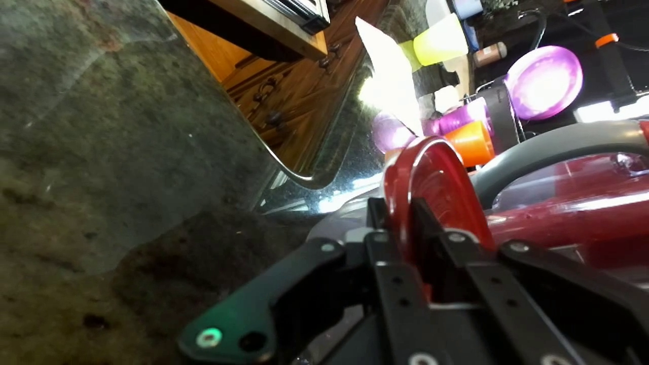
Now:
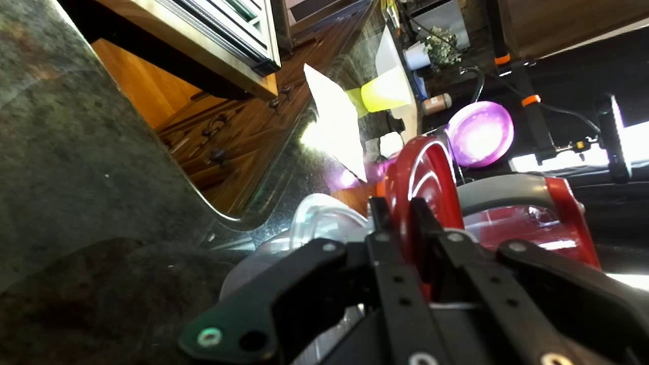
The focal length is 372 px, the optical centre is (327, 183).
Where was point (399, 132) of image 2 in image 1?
[454, 85]
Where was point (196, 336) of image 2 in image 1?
on the gripper
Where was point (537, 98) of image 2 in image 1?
[615, 37]
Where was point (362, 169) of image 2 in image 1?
[419, 126]
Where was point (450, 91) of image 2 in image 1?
[505, 39]
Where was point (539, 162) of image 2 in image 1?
[616, 109]
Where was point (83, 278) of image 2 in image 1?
[181, 233]
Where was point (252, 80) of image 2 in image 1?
[301, 39]
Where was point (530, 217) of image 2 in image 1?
[618, 166]
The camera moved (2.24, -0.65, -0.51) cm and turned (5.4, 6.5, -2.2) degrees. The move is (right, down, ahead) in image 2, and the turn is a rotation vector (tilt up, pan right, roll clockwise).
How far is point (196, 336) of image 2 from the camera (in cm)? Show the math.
Same point in image 1: it moves with the camera, so can't triangulate
Depth: about 8.3 cm
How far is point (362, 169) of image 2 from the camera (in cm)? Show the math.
Same point in image 1: (419, 126)
Lens distortion: small
With the camera's turn undone = (419, 126) rotated by (-5.4, -6.5, 2.2) degrees = (376, 165)
Disparity in x = 376 - 362 = 14 px
Pixels from centre = 376 - 327 = 49 px
Depth = (focal length * move right - pixels from centre * move ahead) / disparity = (372 * 2.24 - 49 * (-0.51)) / 14 = (833.28 - (-24.99)) / 14 = 858.27 / 14 = 61.3 cm
